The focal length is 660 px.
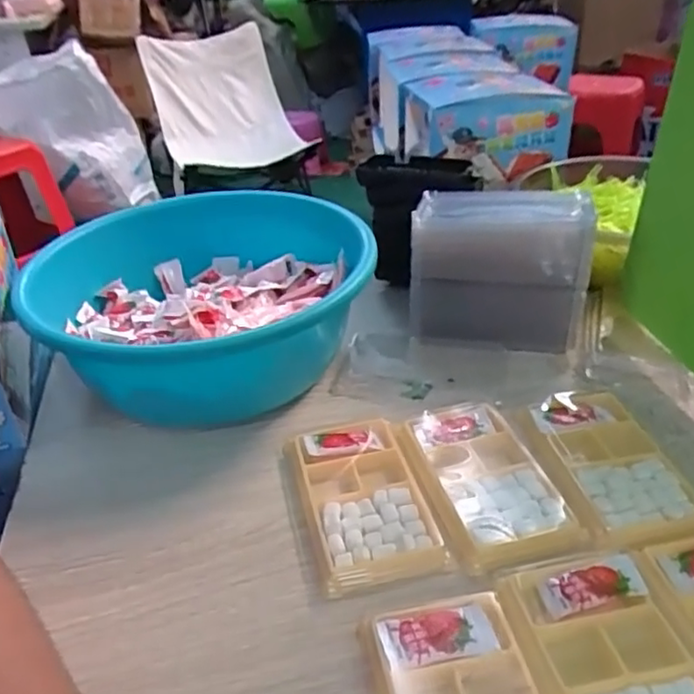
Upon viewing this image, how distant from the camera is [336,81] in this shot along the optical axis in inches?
107.15

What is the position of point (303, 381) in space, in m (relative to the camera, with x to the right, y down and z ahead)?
(-0.035, 0.028, 0.533)

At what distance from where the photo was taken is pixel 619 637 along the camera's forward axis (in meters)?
0.34

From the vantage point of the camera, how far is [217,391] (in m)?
0.48

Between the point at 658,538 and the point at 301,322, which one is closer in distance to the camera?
the point at 658,538

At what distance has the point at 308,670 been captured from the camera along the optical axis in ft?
1.13

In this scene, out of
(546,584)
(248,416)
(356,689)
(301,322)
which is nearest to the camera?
(356,689)

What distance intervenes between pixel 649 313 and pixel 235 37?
84.68 inches

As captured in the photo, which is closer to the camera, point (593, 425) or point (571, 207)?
point (593, 425)

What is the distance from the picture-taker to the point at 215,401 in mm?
492

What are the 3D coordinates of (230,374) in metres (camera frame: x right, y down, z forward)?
(-0.082, 0.019, 0.459)

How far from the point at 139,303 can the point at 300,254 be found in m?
0.16

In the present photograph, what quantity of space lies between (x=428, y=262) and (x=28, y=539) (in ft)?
1.19

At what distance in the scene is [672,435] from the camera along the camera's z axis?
1.578 ft

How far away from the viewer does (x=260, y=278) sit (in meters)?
0.60

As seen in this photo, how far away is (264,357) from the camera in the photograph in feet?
1.51

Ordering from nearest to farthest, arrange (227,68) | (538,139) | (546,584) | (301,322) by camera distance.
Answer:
(546,584) < (301,322) < (538,139) < (227,68)

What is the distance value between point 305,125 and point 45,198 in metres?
1.09

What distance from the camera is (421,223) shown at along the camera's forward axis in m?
0.55

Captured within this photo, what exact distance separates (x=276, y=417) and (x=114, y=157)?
7.019 feet

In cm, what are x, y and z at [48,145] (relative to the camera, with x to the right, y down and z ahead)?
(-103.9, -70.0, 229.6)

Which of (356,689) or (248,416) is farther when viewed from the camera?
(248,416)

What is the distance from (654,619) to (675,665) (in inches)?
1.00
